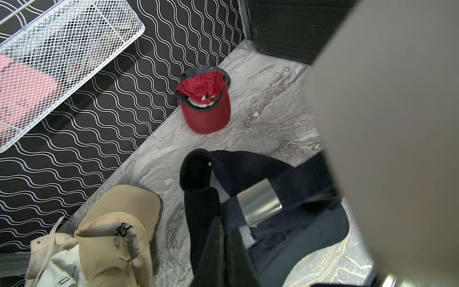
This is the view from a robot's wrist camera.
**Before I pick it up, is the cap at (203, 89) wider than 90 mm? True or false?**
True

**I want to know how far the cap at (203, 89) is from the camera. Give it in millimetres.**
Close to 606 mm.

